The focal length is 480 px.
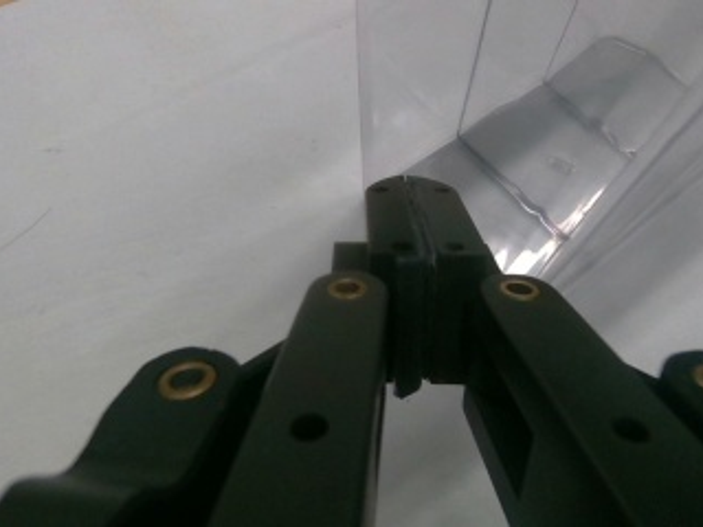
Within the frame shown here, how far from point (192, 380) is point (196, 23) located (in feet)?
0.559

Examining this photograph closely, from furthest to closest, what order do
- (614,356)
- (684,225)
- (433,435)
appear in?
(684,225), (433,435), (614,356)

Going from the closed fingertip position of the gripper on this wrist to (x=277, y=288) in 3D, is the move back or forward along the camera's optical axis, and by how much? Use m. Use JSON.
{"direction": "forward", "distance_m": 0.029}

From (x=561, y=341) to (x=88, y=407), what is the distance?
4.53 inches

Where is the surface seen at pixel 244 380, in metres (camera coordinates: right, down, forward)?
(-0.015, 0.016, 0.067)

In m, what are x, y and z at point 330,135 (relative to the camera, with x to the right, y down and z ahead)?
(-0.007, -0.043, 0.161)

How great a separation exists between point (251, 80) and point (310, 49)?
0.085 feet

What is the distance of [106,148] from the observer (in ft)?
0.532

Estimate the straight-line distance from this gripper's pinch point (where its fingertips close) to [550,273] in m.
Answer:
0.055

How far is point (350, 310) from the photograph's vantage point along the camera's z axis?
7.6 cm

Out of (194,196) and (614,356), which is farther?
(194,196)

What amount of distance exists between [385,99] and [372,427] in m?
0.140

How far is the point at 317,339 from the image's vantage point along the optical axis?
69 millimetres

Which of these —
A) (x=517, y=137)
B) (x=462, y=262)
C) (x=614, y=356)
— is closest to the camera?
(x=614, y=356)

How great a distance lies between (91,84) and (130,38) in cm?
2.6

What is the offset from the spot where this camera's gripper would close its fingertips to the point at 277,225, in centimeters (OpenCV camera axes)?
(-3.2, -0.7, 3.9)

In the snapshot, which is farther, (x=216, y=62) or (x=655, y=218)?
(x=216, y=62)

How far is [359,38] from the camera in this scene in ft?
0.600

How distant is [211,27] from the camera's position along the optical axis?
7.40 inches

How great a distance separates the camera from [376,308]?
7.6 cm

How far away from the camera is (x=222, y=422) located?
0.059 meters

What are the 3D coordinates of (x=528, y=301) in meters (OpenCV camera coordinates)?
(0.029, 0.006, 0.077)

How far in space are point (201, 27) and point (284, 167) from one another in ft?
0.257

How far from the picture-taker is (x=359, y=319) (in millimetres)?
73

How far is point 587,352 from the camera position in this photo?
64 millimetres

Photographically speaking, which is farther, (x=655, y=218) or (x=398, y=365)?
(x=655, y=218)

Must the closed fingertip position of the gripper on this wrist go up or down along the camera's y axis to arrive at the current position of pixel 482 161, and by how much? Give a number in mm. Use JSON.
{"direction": "up", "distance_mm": 30}
